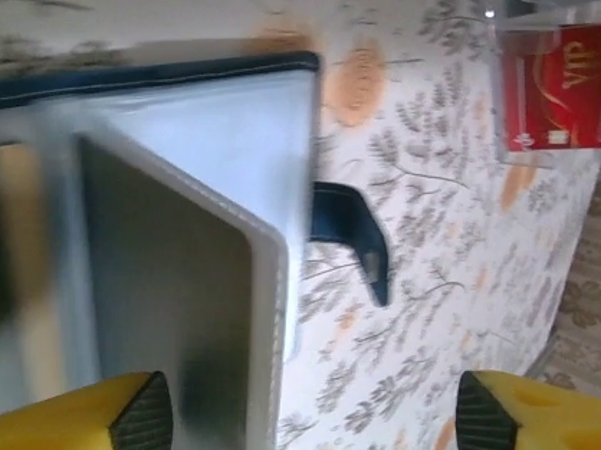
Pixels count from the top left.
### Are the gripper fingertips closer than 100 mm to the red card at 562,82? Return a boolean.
False

